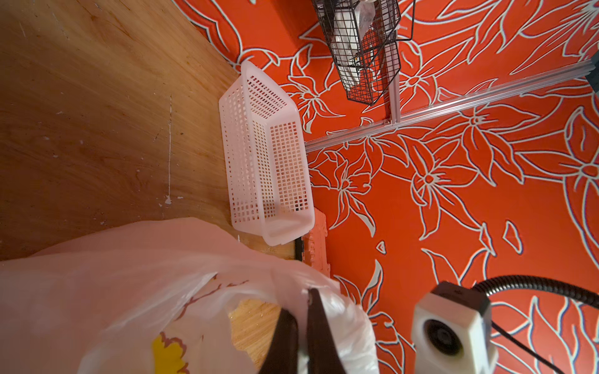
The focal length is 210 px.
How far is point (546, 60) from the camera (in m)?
0.624
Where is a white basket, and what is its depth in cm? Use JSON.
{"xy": [271, 203], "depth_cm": 59.2}
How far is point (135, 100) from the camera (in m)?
0.309
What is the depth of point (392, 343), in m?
0.658
